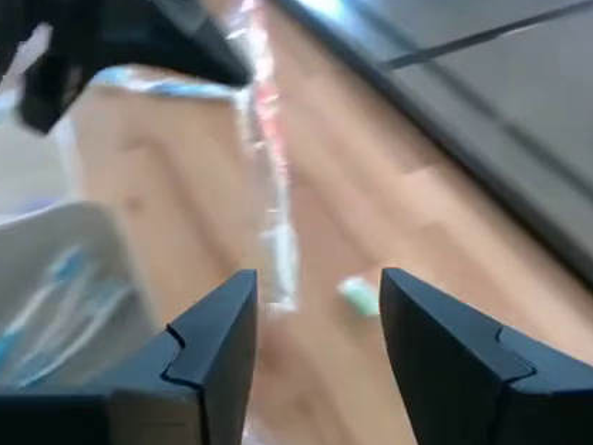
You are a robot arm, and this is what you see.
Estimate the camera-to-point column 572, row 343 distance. 33.5 centimetres.
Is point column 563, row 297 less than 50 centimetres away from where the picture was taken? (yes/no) Yes.
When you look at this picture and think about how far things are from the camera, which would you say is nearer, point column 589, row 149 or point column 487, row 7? Point column 589, row 149.
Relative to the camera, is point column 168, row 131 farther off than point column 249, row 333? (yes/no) Yes.
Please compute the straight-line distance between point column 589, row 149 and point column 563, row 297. 166.6 centimetres.
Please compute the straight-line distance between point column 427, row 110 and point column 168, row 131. 25.9 centimetres.
